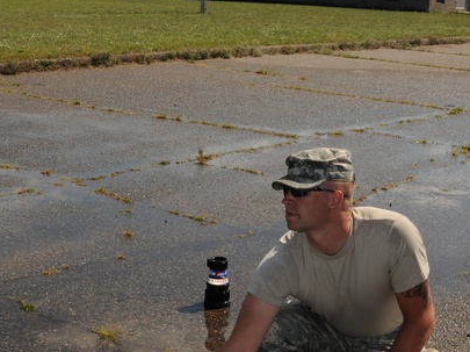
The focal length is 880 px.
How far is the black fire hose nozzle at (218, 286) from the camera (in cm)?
547.7
